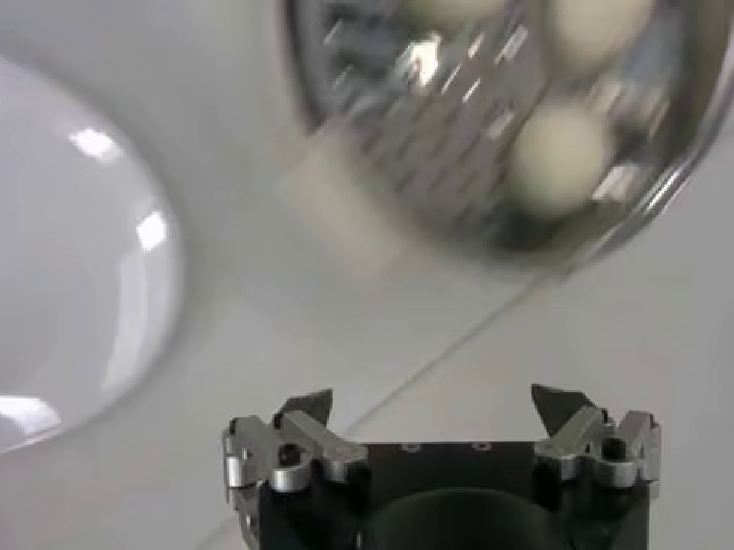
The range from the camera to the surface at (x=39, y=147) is 38.3 centimetres.
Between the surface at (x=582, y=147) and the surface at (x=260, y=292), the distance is 31.0 centimetres.
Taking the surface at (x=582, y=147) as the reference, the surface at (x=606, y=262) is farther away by 27.3 centimetres.
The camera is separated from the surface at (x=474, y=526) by 12.3 centimetres.
